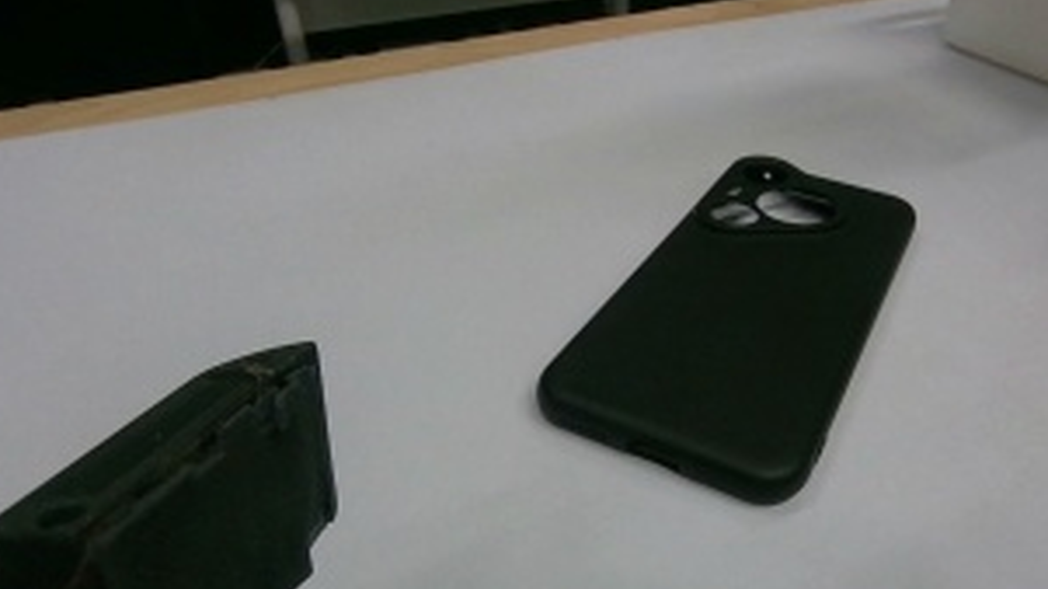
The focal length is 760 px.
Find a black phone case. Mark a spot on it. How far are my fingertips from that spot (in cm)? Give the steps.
Where the fingertips would meet: at (699, 392), depth ≈ 11.2 cm
Black phone case: at (736, 339), depth ≈ 22.1 cm
Ahead = object depth - fingertip depth = 22.1 - 11.2 = 10.9 cm
Right of the fingertips ≈ 2.1 cm
Down from the fingertips ≈ -0.9 cm
Total distance = sqrt(ahead^2 + right^2 + down^2) = sqrt(10.9^2 + 2.1^2 + (-0.9)^2) = 11.1 cm
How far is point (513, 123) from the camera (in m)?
0.356
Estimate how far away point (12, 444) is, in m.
0.195
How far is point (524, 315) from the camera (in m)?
0.244
